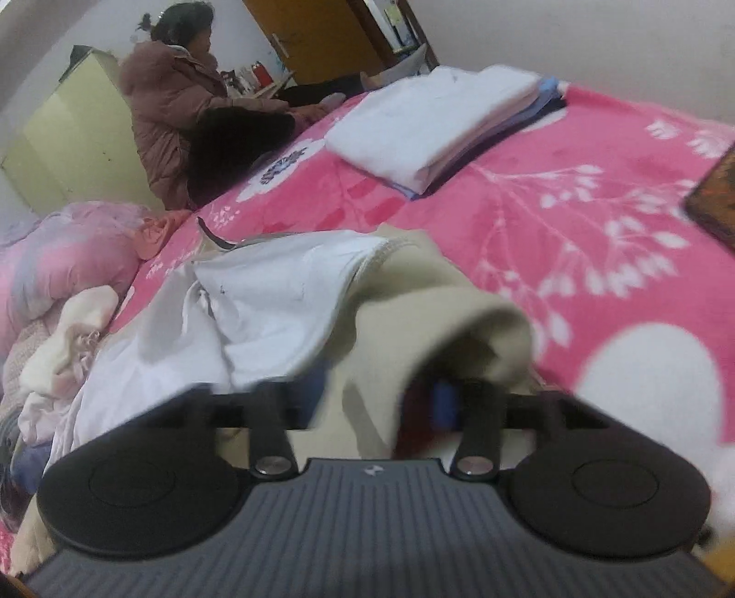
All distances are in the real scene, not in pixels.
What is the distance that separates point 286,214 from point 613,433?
474 mm

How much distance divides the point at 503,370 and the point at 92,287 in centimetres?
89.3

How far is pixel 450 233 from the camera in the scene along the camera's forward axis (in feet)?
0.837

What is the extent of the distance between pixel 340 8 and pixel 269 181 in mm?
2322

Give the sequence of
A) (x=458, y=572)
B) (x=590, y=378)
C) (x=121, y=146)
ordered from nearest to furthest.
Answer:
(x=458, y=572) → (x=590, y=378) → (x=121, y=146)

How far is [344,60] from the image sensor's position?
2.187 m

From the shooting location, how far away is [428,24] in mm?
1383

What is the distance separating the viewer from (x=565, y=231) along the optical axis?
0.654 ft

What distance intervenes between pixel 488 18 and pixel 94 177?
263.2cm

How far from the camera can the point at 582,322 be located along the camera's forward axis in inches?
6.06

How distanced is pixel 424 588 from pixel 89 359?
779 millimetres

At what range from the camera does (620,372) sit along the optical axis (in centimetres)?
12.6

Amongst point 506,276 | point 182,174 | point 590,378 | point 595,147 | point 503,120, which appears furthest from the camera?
point 182,174

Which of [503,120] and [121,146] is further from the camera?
[121,146]

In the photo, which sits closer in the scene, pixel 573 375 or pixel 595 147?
pixel 573 375

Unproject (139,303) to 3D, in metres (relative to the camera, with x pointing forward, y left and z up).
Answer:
(0.595, 0.492, -0.018)

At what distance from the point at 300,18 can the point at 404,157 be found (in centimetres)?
244.2

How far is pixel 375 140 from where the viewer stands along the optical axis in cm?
40.2

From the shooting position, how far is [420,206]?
0.990 feet

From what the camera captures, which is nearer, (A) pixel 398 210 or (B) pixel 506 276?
(B) pixel 506 276

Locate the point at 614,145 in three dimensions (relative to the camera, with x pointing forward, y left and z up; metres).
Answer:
(0.230, -0.212, 0.133)

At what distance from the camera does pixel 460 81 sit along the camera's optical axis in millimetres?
387

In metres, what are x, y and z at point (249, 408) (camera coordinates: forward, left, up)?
(0.078, 0.031, -0.028)
